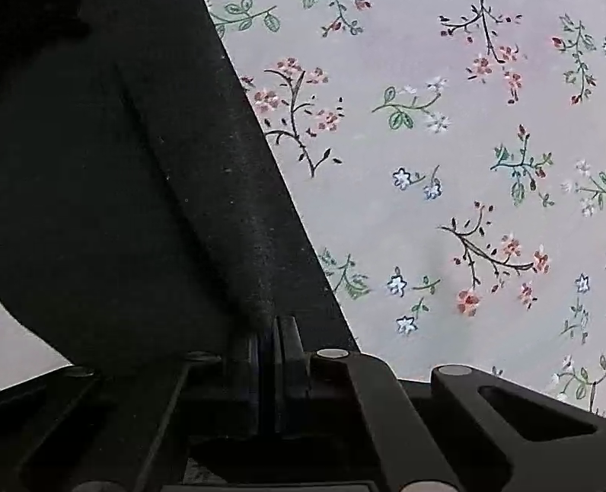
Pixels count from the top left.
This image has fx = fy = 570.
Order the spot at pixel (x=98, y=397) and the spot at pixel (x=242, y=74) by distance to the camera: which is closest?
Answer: The spot at pixel (x=98, y=397) is nearer.
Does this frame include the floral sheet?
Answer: Yes
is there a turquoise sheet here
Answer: No
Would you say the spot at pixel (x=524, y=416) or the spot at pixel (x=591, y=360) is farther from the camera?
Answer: The more distant is the spot at pixel (x=591, y=360).
